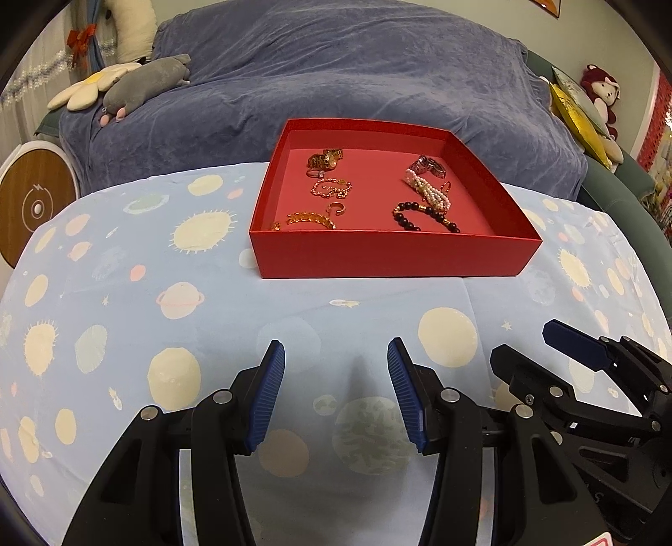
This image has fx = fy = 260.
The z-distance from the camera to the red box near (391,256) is 7.3 in.
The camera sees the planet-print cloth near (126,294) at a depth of 7.0 in.
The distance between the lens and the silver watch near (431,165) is 12.3 in.
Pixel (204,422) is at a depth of 2.4 in.
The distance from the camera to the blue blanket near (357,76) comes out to 28.3 in.
